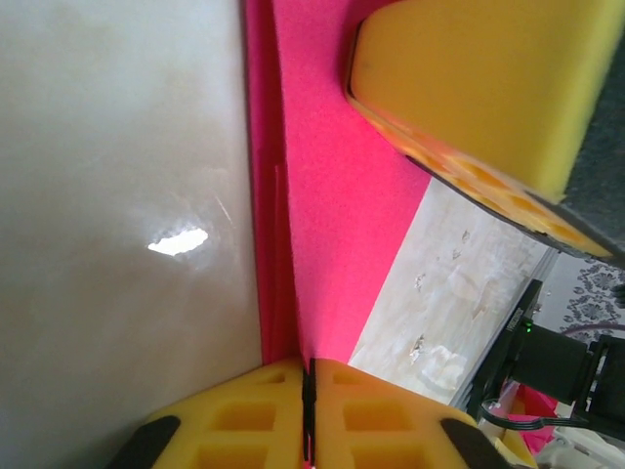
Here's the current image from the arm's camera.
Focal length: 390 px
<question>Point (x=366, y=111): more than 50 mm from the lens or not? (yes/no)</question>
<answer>Yes.</answer>
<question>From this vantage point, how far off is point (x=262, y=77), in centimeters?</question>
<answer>Maybe 6.1 cm.</answer>
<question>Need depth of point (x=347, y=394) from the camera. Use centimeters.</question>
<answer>Looks like 7.2 cm.</answer>
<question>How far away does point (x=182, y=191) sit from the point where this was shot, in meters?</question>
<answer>Roughly 0.057 m.</answer>
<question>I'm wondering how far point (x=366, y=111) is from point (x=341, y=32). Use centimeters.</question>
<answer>I'd say 1.5 cm.</answer>
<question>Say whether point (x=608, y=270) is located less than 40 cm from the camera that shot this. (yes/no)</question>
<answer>No.</answer>
